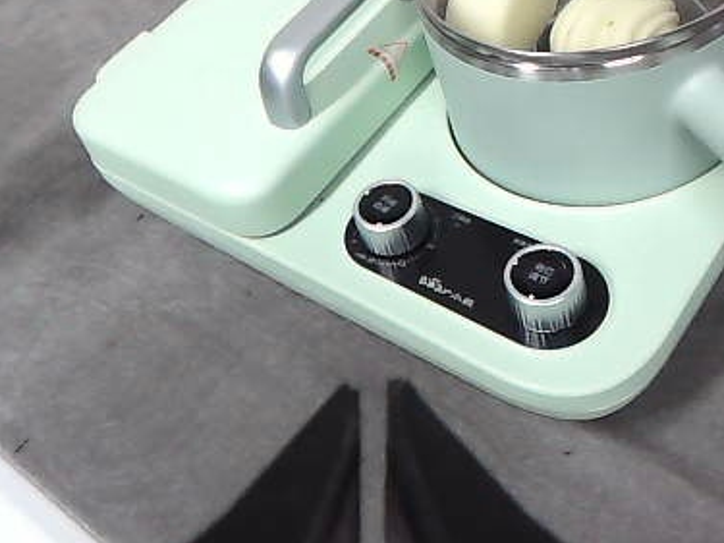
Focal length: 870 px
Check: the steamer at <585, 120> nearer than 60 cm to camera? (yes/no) yes
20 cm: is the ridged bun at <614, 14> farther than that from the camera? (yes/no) yes
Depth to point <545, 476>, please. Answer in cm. approx. 38.8 cm
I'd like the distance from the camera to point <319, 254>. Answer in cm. approx. 42.4 cm
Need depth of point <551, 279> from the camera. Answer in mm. approx. 360 mm
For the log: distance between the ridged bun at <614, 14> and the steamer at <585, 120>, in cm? approx. 6.0 cm
